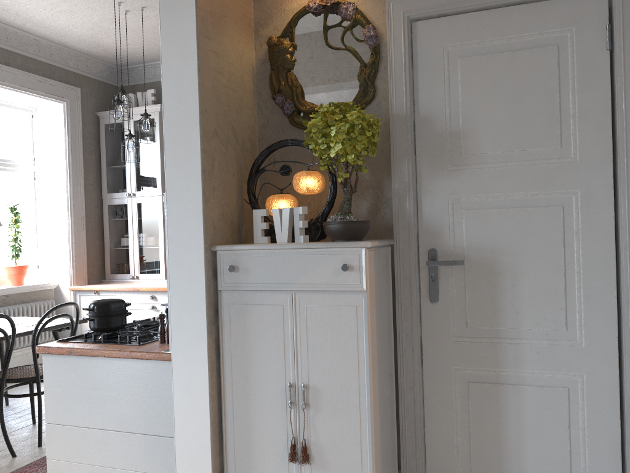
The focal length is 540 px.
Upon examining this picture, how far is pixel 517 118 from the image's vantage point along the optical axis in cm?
216

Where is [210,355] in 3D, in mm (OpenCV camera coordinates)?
(-505, 470, 2152)

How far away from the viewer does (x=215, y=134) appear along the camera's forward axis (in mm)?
2226

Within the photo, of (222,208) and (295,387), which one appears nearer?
(295,387)

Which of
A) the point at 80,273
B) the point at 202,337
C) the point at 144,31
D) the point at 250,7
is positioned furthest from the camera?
the point at 80,273

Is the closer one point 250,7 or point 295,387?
point 295,387

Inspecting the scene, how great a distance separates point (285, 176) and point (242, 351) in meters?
0.83

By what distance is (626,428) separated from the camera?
203cm

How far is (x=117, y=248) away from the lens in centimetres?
606

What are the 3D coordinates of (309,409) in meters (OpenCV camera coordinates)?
(-0.11, 0.65, 2.05)

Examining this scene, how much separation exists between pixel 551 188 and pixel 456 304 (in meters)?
0.60

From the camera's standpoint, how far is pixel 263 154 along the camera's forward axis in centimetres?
235

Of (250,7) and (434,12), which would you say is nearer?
(434,12)

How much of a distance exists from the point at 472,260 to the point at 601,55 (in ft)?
3.00

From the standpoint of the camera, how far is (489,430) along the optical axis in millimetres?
2215

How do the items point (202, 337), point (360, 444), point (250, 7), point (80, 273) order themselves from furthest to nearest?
point (80, 273) > point (250, 7) > point (202, 337) > point (360, 444)

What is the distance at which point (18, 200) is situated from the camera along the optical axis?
31.6 feet

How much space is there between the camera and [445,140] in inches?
88.5

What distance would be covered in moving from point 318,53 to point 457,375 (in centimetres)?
152

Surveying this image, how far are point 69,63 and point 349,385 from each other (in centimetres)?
532

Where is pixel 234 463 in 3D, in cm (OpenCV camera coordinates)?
(-41, 90, 216)

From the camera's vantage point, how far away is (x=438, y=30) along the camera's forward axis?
2.25m

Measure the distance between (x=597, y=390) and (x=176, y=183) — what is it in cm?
182
